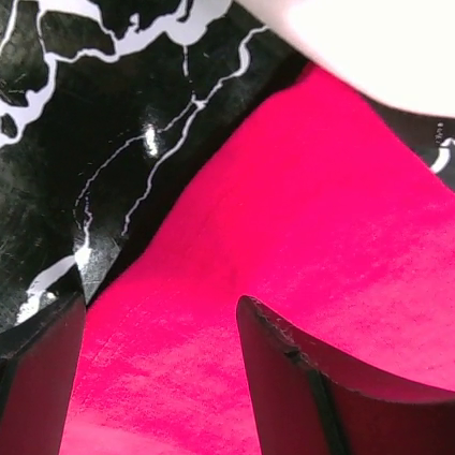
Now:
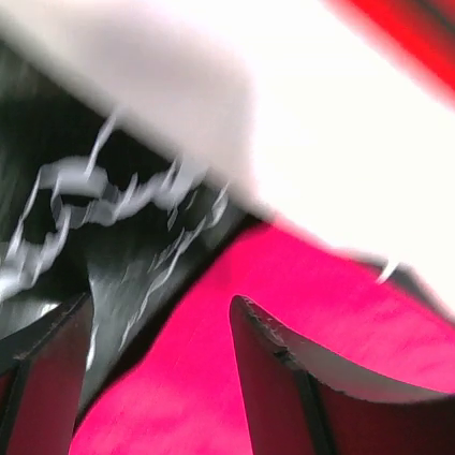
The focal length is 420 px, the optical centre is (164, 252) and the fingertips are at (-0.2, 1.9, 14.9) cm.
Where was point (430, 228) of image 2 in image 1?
out of view
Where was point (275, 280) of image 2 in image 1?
[309, 160]
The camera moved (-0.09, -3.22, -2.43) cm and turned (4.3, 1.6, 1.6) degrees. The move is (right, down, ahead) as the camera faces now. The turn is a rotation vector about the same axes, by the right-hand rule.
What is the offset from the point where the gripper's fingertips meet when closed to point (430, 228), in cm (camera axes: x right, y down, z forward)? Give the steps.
In image 1: out of view, so can't triangulate
Depth by eye ≈ 13.4 cm
Right of the camera = (x − centre x) × depth ÷ focal length = (430 − 164) × 13.4 ÷ 420 = 8.5 cm
Down from the camera = (y − centre y) × depth ÷ focal length = (228 − 252) × 13.4 ÷ 420 = -0.8 cm
Offset = (right, down, depth) − fingertips = (8.5, -0.8, 13.4) − (-0.2, 1.9, 14.9) = (8.7, -2.7, -1.5) cm
Between the fingers? no
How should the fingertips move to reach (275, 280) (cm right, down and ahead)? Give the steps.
In image 1: (309, 160)
Lens distortion: small
Without the rotation = (309, 160) rotated by (-4.3, -1.6, -1.6) degrees = (292, 189)
Shift in y = 189 − 280 = -91 px
Pixels from centre = 189 − 252 = -63 px
Depth = (focal length × move down − pixels from centre × move ahead) ÷ shift = (420 × (-3.22) − (-63) × (-2.43)) ÷ (-91) = (-1352.4 − 153.09) ÷ (-91) = -1505.49 ÷ (-91) = 16.5 cm
Right of the camera = (x − centre x) × depth ÷ focal length = (275 − 164) × 16.5 ÷ 420 = 4.4 cm
Down from the camera = (y − centre y) × depth ÷ focal length = (280 − 252) × 16.5 ÷ 420 = 1.1 cm
Offset = (right, down, depth) − fingertips = (4.4, 1.1, 16.5) − (-0.2, 1.9, 14.9) = (4.6, -0.8, 1.6) cm
Between the fingers? no
